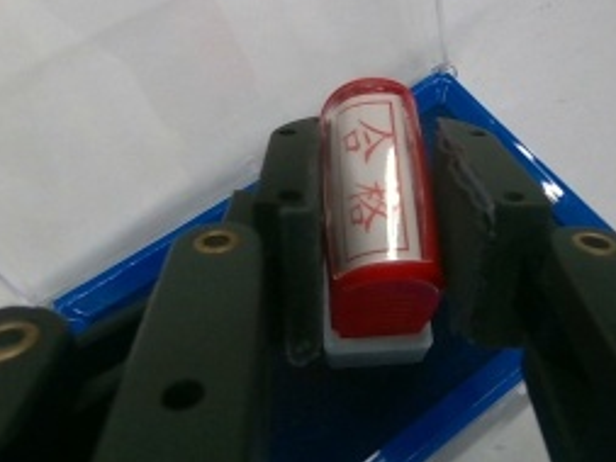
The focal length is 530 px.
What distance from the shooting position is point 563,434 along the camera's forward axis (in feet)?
0.227

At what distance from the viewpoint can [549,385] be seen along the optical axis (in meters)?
0.075

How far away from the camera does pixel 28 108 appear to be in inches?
7.31

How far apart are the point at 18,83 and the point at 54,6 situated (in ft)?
0.125

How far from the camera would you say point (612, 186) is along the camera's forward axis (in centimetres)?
15.7

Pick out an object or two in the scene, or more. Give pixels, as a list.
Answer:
- open clear-lidded plastic case (456, 390)

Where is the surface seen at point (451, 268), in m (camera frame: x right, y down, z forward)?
(0.026, 0.007, 0.095)

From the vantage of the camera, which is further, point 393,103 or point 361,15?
point 361,15

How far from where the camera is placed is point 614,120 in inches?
6.60

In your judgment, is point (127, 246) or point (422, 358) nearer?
point (422, 358)

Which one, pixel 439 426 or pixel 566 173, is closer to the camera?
pixel 439 426

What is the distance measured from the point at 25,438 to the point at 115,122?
14.2 centimetres

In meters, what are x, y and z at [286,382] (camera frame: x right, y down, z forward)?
(-0.005, 0.036, 0.126)

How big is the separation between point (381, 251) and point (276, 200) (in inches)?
0.86

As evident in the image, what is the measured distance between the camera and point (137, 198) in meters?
0.167

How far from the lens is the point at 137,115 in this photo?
0.180m

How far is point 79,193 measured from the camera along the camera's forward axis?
0.555 feet

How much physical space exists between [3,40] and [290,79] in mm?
111
